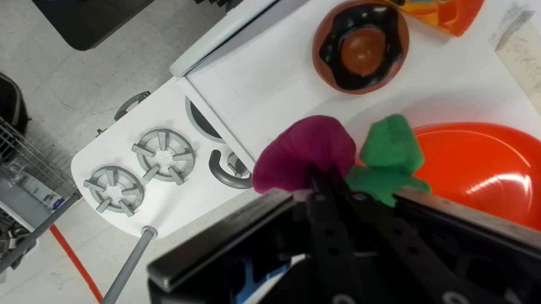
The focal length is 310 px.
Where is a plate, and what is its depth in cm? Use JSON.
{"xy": [478, 169], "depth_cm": 24.3}
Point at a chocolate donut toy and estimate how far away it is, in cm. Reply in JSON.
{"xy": [361, 47], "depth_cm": 19.3}
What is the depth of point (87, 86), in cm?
113.1
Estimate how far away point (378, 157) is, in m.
0.165
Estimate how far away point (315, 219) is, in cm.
10.7
